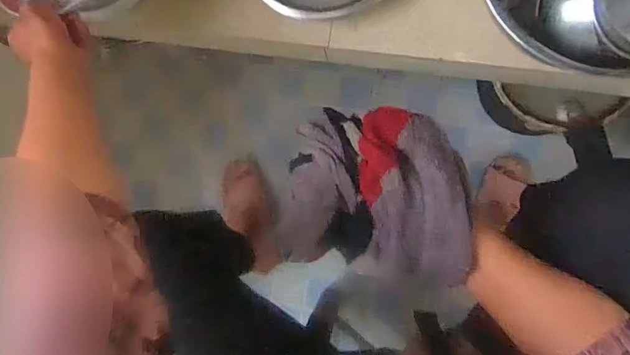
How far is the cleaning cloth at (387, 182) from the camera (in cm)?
41.1
